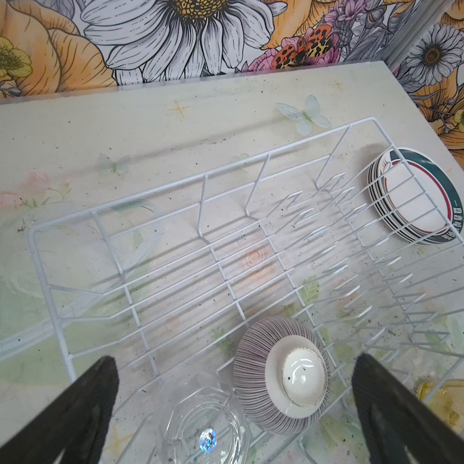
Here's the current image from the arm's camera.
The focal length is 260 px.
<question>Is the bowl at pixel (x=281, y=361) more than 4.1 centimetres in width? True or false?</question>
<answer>true</answer>
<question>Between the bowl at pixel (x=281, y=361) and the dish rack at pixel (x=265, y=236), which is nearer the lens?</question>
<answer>the bowl</answer>
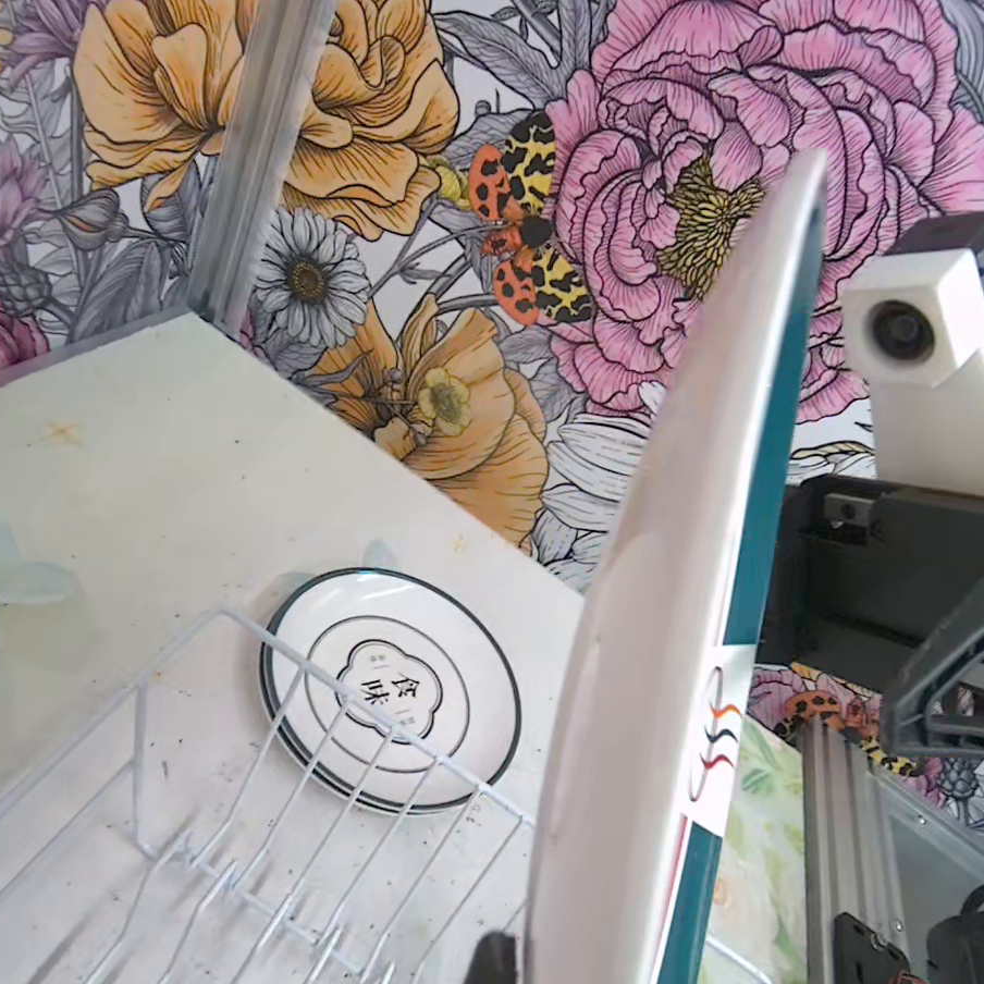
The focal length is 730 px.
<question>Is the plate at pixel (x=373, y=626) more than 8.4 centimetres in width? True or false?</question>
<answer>true</answer>
